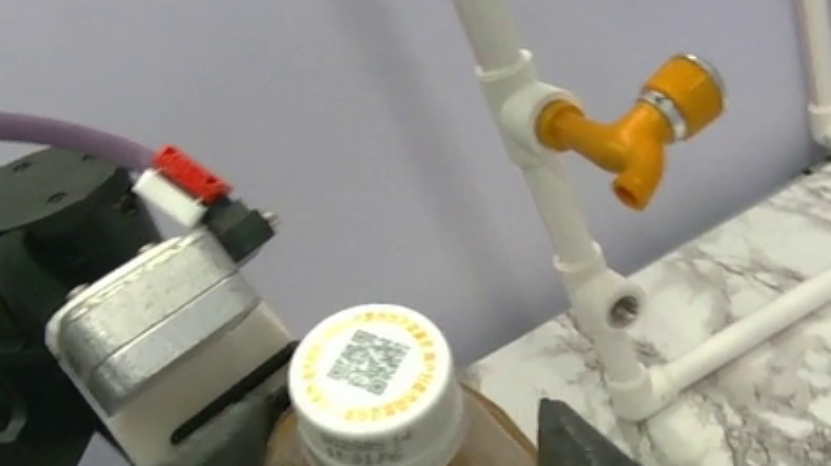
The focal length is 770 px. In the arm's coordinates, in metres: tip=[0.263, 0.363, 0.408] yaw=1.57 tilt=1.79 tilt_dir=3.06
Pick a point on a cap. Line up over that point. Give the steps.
Cap: at (377, 394)
Spot straight below the gripper: below the image
Error right in the image ≈ 0.002 m
Error up in the image ≈ -0.008 m (measured parallel to the ground, though from here the point appears above the landing spot)
Image right, in the arm's axes = (cos(yaw), sin(yaw)) = (cos(1.57), sin(1.57)) = (0.001, 1.000)
Image up, in the arm's axes = (-sin(yaw), cos(yaw)) = (-1.000, 0.001)
Move = error right × image right + error up × image up = 0.002 × (0.001, 1.000) + (-0.008) × (-1.000, 0.001) = (0.008, 0.002) m
New position = tip + move = (0.263, 0.363) + (0.008, 0.002) = (0.271, 0.365) m
Distance to move = √(0.008² + 0.002²) = 0.008 m
Lined up to begin with (within 0.02 m)? 0.008 < 0.02, so yes
